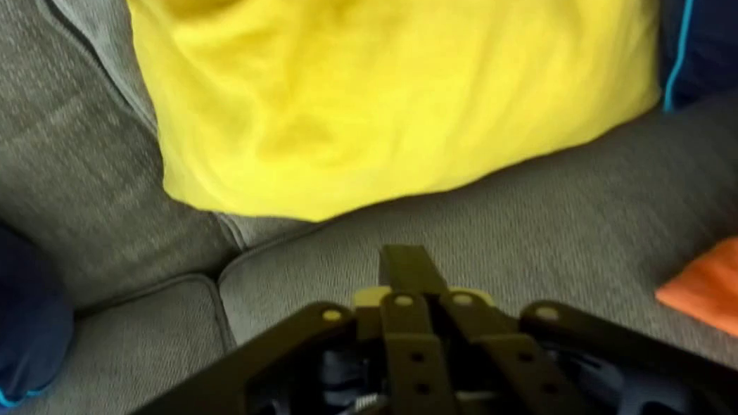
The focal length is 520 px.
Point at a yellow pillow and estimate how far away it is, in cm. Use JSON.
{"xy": [395, 90], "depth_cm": 27.3}
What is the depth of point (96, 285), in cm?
50.5
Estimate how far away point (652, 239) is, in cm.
35.7
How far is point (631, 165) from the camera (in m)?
0.39
